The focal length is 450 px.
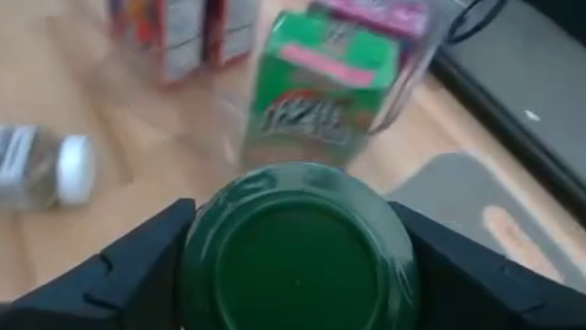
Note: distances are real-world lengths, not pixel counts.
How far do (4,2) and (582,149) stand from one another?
1910mm

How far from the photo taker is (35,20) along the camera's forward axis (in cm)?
38.4

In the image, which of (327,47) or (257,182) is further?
(327,47)

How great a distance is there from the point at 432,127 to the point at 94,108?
0.294 m

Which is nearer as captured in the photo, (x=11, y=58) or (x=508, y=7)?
(x=11, y=58)

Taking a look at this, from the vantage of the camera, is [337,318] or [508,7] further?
[508,7]

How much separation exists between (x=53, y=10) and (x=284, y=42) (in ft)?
0.901

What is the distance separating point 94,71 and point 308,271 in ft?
1.142

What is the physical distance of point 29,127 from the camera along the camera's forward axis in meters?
0.273

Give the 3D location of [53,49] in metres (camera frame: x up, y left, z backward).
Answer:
(0.102, 0.211, -0.370)

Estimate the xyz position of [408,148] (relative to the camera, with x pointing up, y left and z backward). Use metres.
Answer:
(0.015, -0.099, -0.396)

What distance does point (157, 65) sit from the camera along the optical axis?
1.138ft

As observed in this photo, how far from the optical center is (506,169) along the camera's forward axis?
40.8 cm

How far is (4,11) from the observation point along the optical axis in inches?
15.03

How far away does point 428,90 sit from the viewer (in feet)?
1.459

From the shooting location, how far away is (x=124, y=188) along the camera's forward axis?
313 mm

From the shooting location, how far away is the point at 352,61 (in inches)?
10.13

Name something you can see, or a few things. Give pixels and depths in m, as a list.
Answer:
- round green lid (297, 269): 0.081 m
